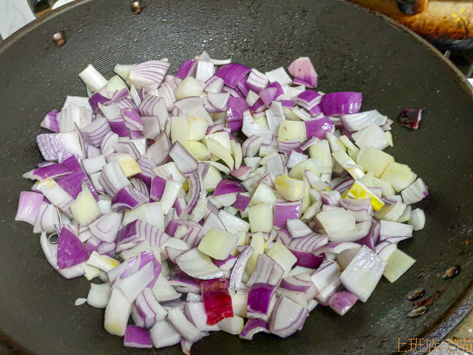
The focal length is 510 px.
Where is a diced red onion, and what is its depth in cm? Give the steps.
Position in the image: (341, 103)
Edge pixels: (320, 105), (360, 101)
Size in pixels = √((360 − 320)² + (105 − 101)²) = 40 px
Real size ≈ 2.7 cm
Distance from the camera = focal length × real size ÷ size in pixels = 510 × 2.7 ÷ 40 = 34.4 cm
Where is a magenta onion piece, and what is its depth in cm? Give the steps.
Position in the image: (239, 268)
Edge pixels: (232, 288), (248, 247)
Size in pixels = √((248 − 232)² + (288 − 247)²) = 44 px
Real size ≈ 2.5 cm
Distance from the camera = focal length × real size ÷ size in pixels = 510 × 2.5 ÷ 44 = 29.0 cm
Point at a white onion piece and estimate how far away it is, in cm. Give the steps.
Position in the image: (363, 273)
Edge pixels: (355, 294), (372, 251)
Size in pixels = √((372 − 355)² + (294 − 251)²) = 46 px
Real size ≈ 2.6 cm
Distance from the camera = focal length × real size ÷ size in pixels = 510 × 2.6 ÷ 46 = 28.8 cm
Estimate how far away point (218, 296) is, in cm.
27.3
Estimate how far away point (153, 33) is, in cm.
36.3
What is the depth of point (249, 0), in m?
0.364
